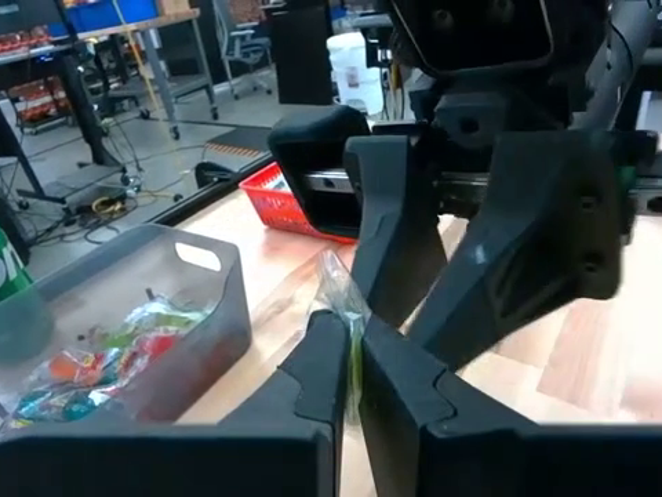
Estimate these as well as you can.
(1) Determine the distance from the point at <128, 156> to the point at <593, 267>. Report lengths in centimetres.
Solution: Somewhere around 417.8 cm.
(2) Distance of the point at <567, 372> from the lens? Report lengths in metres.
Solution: I'd say 0.295 m.
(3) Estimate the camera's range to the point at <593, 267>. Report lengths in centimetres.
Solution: Somewhere near 13.6 cm.
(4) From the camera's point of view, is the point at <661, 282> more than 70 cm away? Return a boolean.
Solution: false
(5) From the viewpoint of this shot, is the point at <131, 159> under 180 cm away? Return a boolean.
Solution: false
